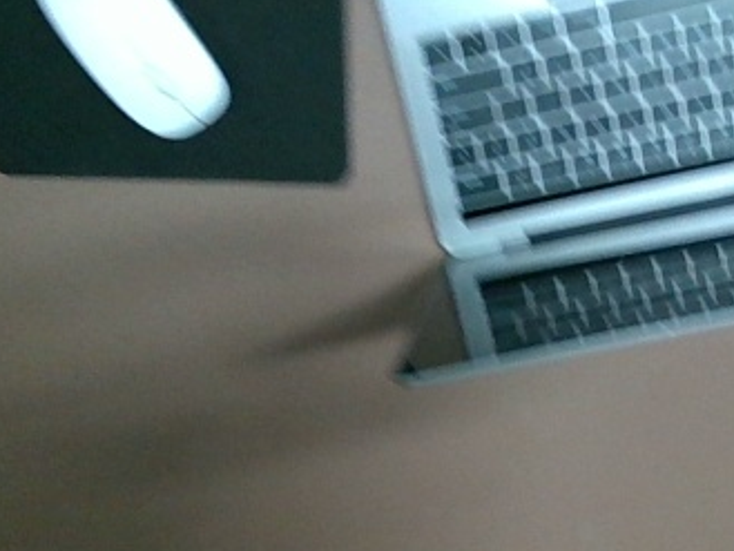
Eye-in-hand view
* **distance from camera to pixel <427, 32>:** 464 mm
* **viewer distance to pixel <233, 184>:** 509 mm
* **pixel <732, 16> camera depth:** 435 mm
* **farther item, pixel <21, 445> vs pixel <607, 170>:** pixel <21, 445>
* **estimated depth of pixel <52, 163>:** 522 mm
